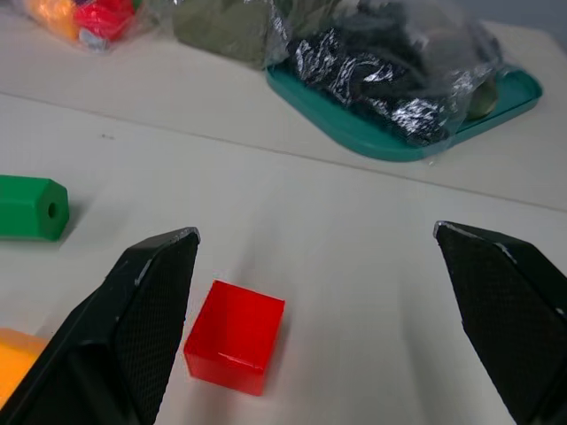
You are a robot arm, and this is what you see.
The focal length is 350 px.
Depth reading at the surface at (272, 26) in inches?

13

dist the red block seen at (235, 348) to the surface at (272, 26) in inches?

12

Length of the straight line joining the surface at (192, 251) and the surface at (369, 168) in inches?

7

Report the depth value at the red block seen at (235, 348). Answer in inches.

5

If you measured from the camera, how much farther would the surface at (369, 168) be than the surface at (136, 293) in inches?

7

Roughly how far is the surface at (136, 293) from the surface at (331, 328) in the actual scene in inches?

4

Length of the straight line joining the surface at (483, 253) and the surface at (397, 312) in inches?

4

